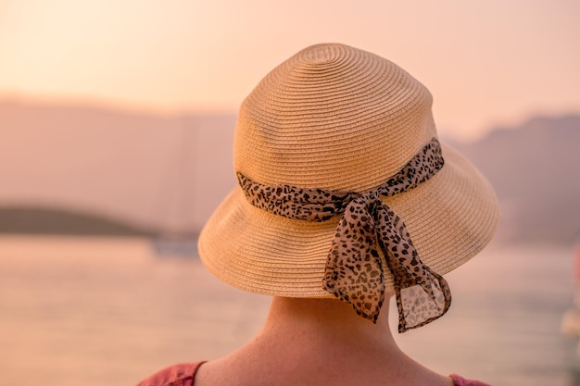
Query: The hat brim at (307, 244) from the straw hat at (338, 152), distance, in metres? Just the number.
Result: 0.09
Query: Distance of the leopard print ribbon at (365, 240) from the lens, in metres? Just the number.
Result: 1.19
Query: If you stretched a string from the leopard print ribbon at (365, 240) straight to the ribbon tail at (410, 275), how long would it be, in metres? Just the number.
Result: 0.05
